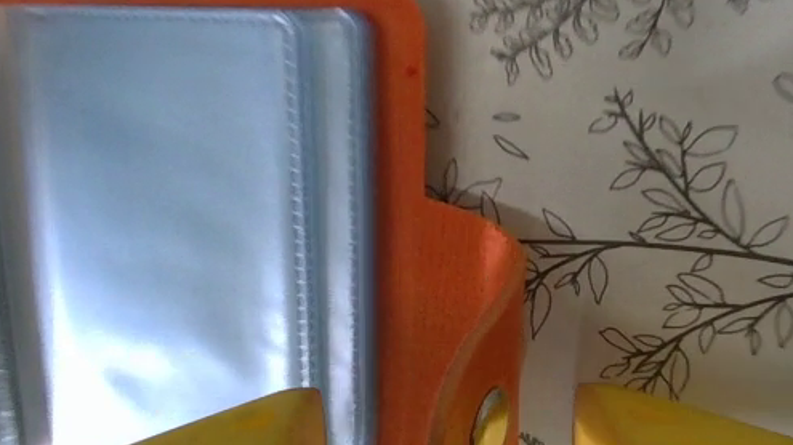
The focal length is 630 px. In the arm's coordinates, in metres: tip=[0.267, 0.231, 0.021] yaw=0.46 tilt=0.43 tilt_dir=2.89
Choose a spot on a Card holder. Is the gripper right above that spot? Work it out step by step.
Card holder: pixel (165, 180)
Where the gripper would land: (450, 416)
Gap right in the image ≈ -0.054 m
Gap up in the image ≈ 0.033 m
Image right, in the arm's axes = (cos(yaw), sin(yaw)) = (cos(0.46), sin(0.46)) = (0.896, 0.444)
Image up, in the arm's axes = (-sin(yaw), cos(yaw)) = (-0.444, 0.896)
Move = gap right · image right + gap up · image up = -0.054 · (0.896, 0.444) + 0.033 · (-0.444, 0.896) = (-0.063, 0.006) m
Target = tip + move = (0.267, 0.231) + (-0.063, 0.006) = (0.204, 0.237) m
Length of the move = √((-0.063)² + 0.006²) = 0.063 m
Lined up (within 0.02 m)? 0.063 ≥ 0.02, so no
